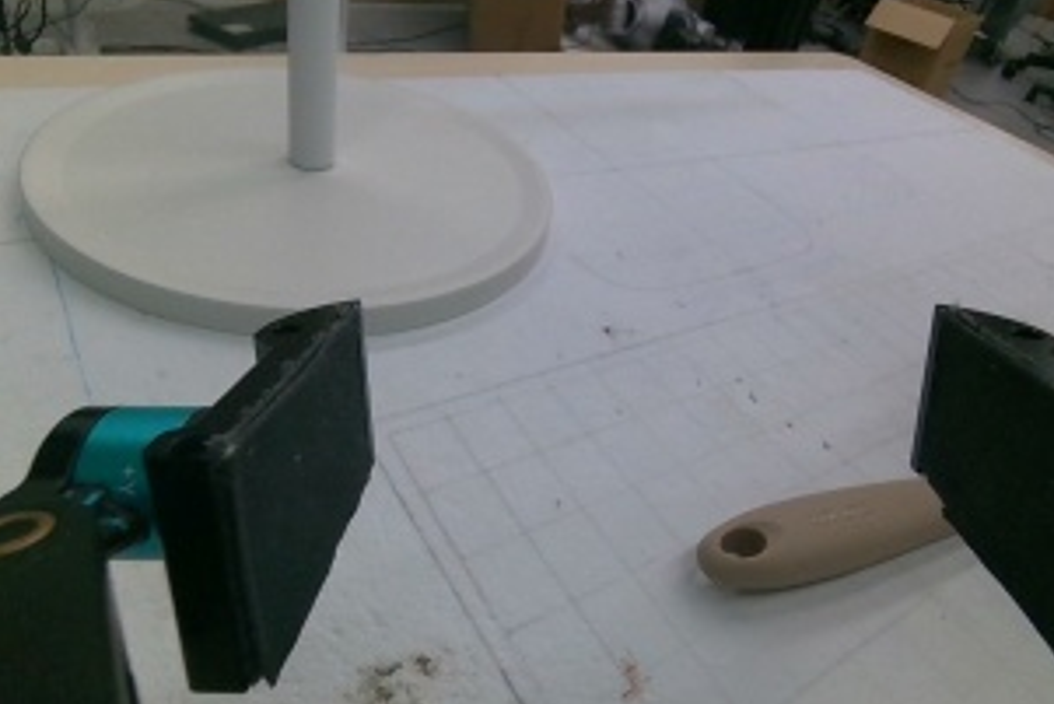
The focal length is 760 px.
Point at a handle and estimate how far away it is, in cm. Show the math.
Position in the image: (810, 537)
Opposite edges: (812, 494), (832, 575)
Apparent size = sqrt((832 - 812)^2 + (575 - 494)^2) = 83 px
Actual size ≈ 2.3 cm
Depth = focal length * actual size / apparent size = 760 * 2.3 / 83 = 21.1 cm
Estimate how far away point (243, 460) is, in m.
0.065
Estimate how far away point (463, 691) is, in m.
0.173
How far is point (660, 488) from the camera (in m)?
0.236
